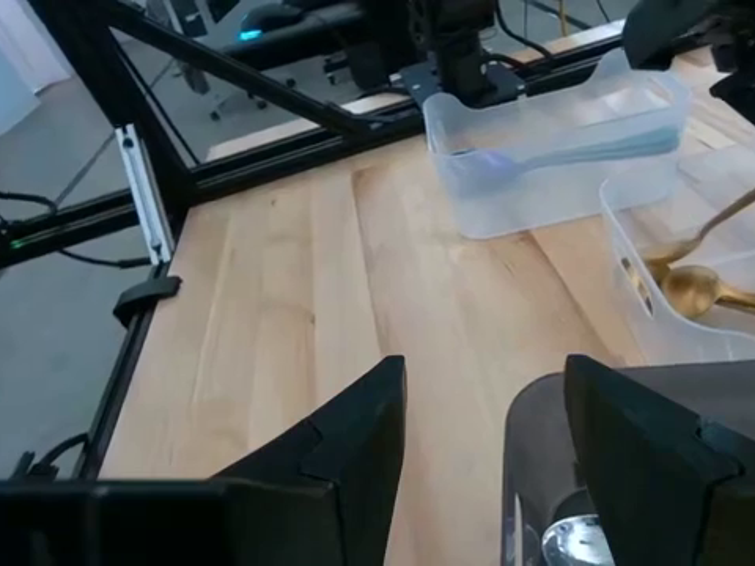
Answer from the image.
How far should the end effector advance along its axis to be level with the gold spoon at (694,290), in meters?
0.190 meters.
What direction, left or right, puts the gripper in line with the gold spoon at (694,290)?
From what I can see, right.
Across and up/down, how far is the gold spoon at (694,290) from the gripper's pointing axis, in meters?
You'd move 0.139 meters to the right and 0.054 meters down.
